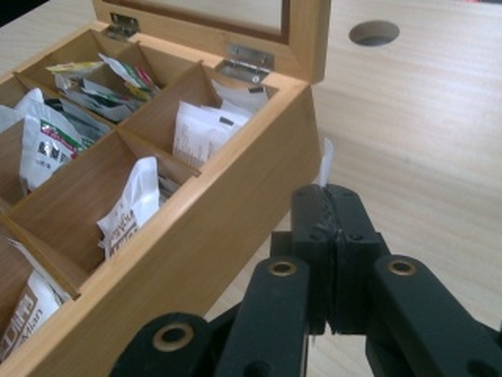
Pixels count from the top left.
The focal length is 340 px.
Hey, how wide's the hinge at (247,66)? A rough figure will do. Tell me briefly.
Best guess: 2 cm.

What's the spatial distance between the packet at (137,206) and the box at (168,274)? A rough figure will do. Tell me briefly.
Close to 4 cm.

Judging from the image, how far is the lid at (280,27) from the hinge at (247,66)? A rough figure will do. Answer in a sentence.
My estimate is 3 cm.

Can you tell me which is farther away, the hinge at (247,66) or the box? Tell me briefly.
Looks like the hinge.

